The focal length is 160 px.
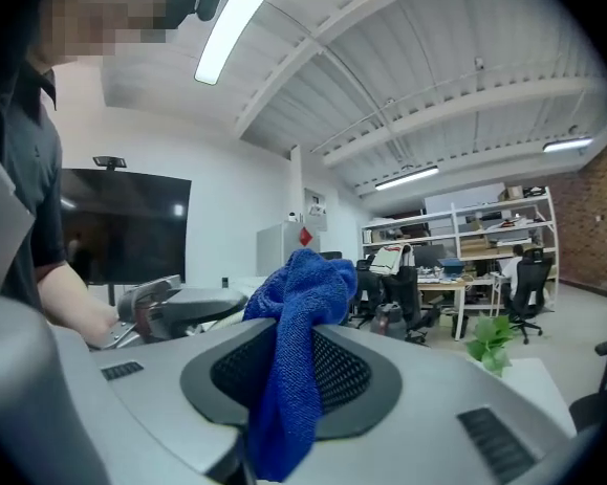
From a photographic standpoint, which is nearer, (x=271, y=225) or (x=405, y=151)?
(x=271, y=225)

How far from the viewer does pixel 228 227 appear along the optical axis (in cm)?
160.1

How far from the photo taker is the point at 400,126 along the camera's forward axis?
1628 millimetres

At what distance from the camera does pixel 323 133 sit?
2045 mm

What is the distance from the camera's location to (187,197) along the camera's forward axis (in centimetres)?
88.1

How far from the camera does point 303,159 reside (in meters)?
2.238

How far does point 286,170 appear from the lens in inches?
89.62

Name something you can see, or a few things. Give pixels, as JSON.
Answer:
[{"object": "cloth", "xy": [297, 344]}]

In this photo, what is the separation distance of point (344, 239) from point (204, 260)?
2.498 metres

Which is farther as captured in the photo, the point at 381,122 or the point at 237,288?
the point at 381,122

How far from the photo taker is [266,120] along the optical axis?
5.773ft

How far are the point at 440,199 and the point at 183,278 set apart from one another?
6.027m

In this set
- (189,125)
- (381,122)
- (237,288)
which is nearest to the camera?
(237,288)

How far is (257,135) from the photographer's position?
199.9cm

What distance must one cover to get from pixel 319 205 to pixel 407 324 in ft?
6.202

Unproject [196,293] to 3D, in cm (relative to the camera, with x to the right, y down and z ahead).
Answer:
(-10.0, 4.8, 12.7)

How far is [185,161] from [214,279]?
127.9 centimetres

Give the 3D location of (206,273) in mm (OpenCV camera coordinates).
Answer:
(-959, 312, 1390)
